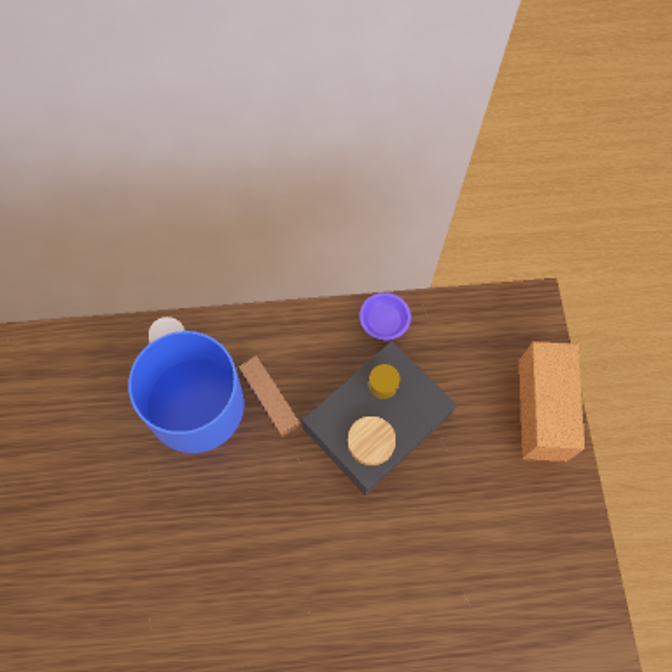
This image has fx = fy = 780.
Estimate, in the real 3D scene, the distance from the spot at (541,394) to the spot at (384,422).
approximately 16.1 centimeters
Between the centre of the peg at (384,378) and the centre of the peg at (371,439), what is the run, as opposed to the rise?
approximately 6.2 centimeters
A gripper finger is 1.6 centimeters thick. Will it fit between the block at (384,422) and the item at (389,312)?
no
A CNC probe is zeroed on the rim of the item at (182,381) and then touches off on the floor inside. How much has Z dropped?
approximately 8.2 centimeters
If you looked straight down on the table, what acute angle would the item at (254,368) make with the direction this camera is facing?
approximately 36 deg
